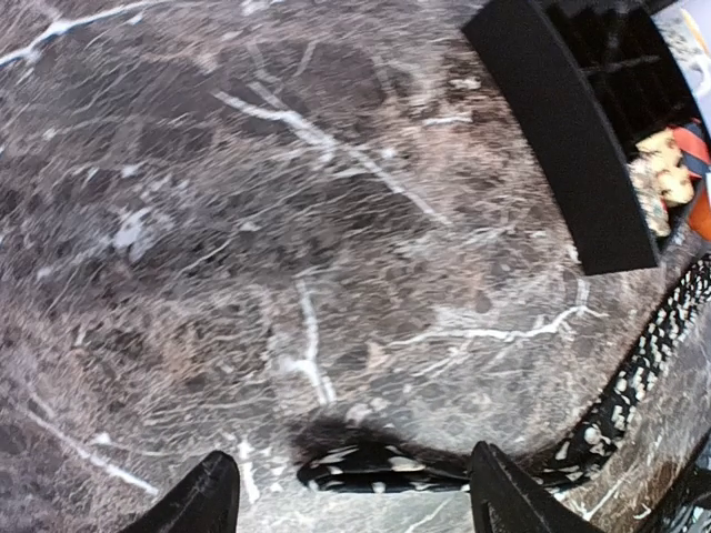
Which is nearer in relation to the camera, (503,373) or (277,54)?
(277,54)

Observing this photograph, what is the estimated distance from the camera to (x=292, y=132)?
21.5 centimetres

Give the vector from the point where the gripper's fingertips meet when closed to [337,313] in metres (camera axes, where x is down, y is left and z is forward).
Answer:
(-0.029, 0.007, 0.120)

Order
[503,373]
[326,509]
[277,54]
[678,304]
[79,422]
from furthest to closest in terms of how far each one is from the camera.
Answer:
[678,304] > [503,373] > [277,54] > [326,509] > [79,422]

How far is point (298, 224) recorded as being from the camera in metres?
0.211

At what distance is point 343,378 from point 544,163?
0.232 m

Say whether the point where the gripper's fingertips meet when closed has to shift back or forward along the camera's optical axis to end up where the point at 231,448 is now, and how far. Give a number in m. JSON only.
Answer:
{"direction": "forward", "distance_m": 0.091}

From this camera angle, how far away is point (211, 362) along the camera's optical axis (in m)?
0.186

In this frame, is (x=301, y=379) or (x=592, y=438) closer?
(x=301, y=379)

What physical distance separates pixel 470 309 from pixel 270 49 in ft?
0.706

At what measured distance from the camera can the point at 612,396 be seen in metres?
0.279

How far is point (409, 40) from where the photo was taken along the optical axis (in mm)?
254

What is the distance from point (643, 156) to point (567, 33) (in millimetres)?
133

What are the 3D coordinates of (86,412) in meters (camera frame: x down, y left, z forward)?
(0.076, 0.138, 0.160)

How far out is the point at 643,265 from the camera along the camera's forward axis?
232 mm

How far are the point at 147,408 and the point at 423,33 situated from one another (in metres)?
0.321

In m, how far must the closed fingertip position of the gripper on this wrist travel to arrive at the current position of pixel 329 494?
0.132

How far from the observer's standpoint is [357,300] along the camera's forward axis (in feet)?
0.712

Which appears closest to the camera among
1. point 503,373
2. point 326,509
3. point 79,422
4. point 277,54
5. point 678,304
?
point 79,422

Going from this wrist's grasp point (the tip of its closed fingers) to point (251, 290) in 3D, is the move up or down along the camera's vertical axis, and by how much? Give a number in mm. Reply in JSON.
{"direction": "up", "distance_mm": 42}

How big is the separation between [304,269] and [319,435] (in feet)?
0.310

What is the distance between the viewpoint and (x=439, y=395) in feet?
0.749

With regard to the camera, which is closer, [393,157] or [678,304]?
[393,157]

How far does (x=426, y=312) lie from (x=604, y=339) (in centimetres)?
20.4

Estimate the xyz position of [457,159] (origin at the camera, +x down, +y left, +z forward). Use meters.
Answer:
(-0.076, -0.078, 0.253)

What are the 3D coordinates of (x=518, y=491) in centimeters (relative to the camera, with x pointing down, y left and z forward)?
(4.7, -3.6, 6.5)

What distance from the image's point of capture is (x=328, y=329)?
21.0cm
